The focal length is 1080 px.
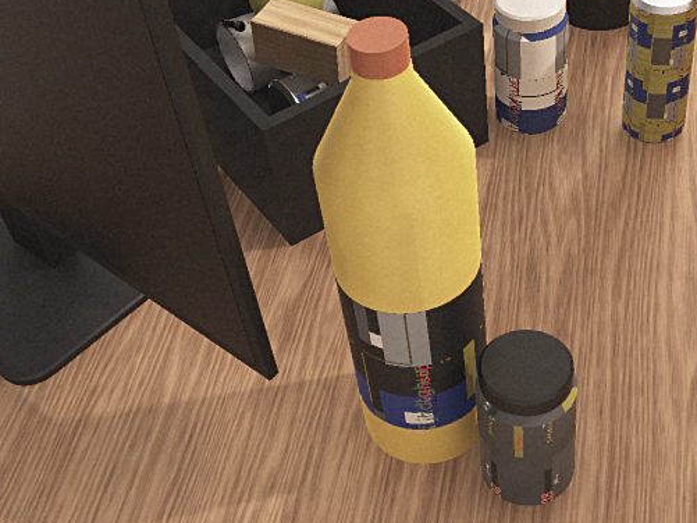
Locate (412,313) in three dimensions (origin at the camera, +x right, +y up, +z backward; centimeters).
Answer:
(3.6, -3.0, -61.0)

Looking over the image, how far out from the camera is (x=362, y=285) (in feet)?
1.985

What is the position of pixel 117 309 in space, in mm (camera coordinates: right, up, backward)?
(-178, -37, -845)

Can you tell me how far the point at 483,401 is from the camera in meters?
0.633

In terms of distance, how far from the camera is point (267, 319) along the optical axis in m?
0.831

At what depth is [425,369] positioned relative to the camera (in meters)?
0.647

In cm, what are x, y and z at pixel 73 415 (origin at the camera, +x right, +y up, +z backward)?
(-19.9, -11.2, -79.2)

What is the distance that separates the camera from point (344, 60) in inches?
34.82

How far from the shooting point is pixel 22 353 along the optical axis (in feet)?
2.710

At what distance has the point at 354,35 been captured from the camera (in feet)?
1.742

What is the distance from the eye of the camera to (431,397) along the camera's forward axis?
668 millimetres

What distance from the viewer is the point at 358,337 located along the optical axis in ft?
2.132
